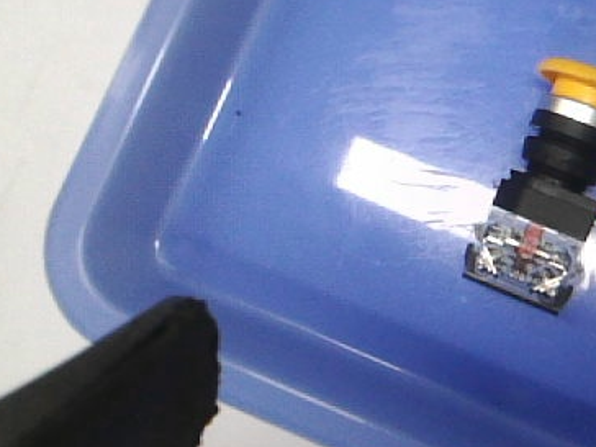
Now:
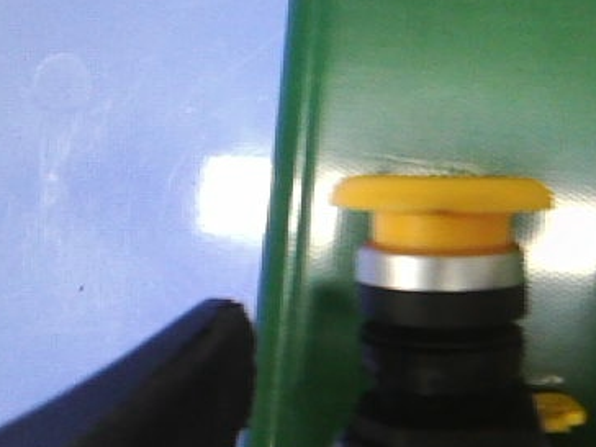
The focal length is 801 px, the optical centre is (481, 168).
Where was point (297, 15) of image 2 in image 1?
out of view
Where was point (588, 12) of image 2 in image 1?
out of view
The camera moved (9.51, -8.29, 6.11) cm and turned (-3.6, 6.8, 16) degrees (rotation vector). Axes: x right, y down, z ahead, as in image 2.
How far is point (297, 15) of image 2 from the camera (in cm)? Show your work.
In image 1: out of view, so can't triangulate
Depth by eye ≈ 16.2 cm
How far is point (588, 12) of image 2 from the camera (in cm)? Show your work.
In image 1: out of view, so can't triangulate
Depth by eye ≈ 16.1 cm
